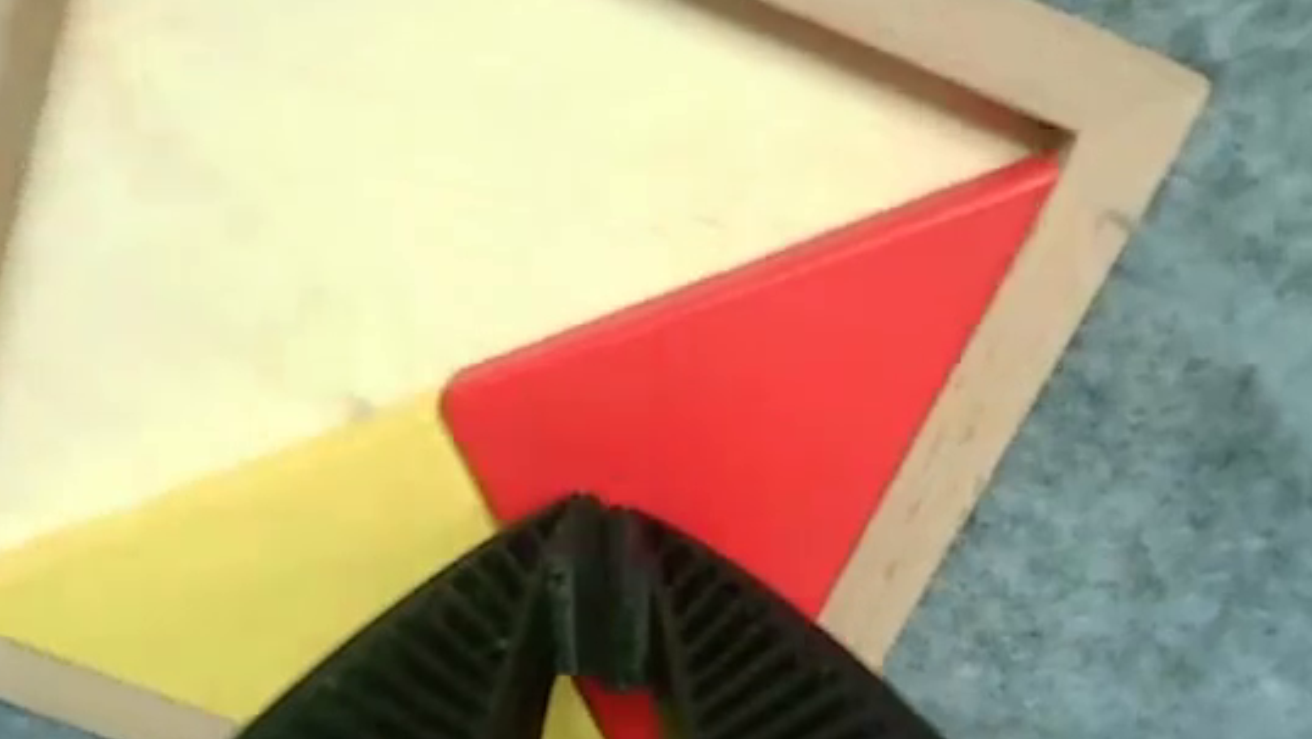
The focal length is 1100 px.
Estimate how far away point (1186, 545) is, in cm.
12.7
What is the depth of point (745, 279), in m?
0.114
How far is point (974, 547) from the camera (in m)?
0.129
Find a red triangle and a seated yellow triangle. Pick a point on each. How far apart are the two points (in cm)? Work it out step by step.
Red triangle: at (749, 408), depth ~ 11.6 cm
Seated yellow triangle: at (206, 593), depth ~ 12.6 cm
Gap in the image plane ~ 6.5 cm
Depth gap = 12.6 - 11.6 = 1.0 cm
Distance = sqrt(gap in the image plane**2 + depth gap**2) = sqrt(6.5**2 + 1.0**2) = 6.6 cm
